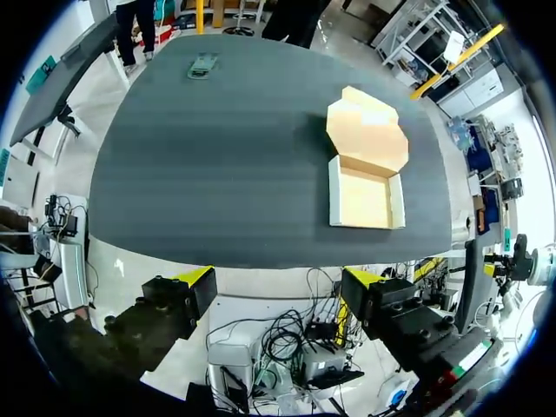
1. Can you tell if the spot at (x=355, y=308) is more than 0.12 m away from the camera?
No
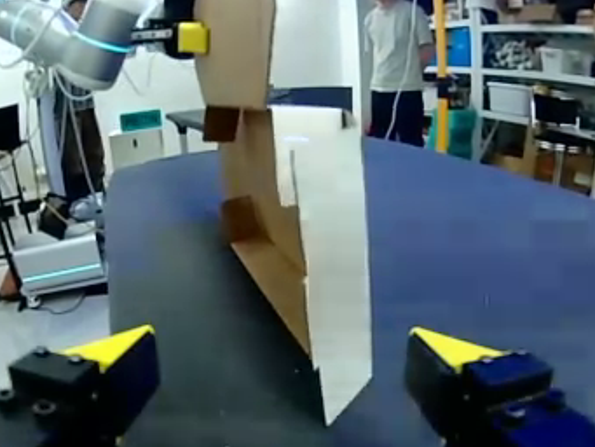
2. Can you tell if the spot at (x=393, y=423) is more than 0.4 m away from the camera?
No
